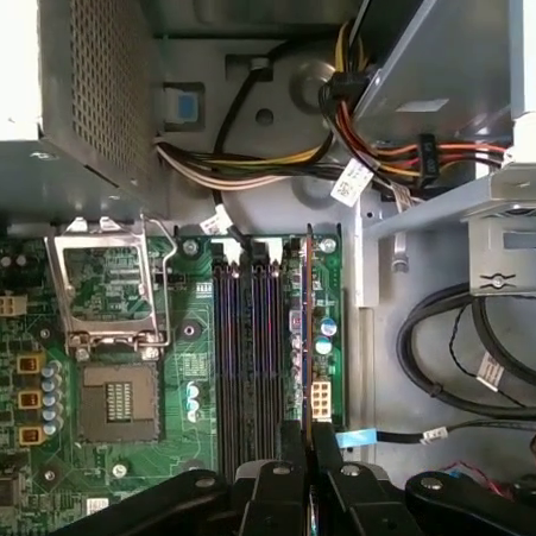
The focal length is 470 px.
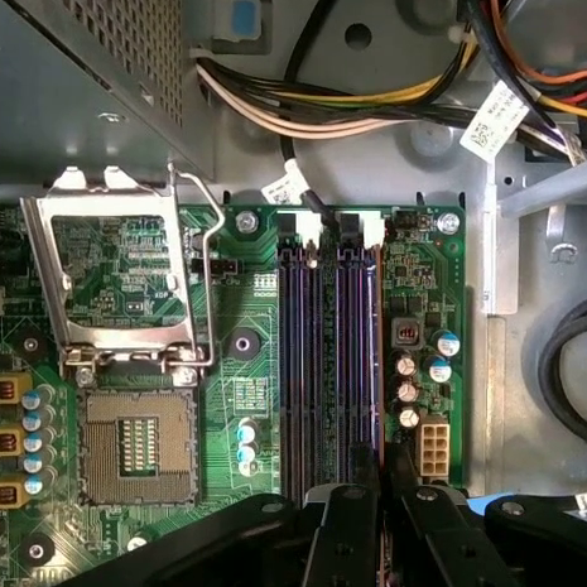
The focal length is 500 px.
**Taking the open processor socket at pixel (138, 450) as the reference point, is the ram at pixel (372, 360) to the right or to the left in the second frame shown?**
right

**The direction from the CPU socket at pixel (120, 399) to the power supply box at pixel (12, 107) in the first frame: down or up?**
up

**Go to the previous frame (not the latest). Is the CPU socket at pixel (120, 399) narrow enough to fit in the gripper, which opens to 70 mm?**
yes

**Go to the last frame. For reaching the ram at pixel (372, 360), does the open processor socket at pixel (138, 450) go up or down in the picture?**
up

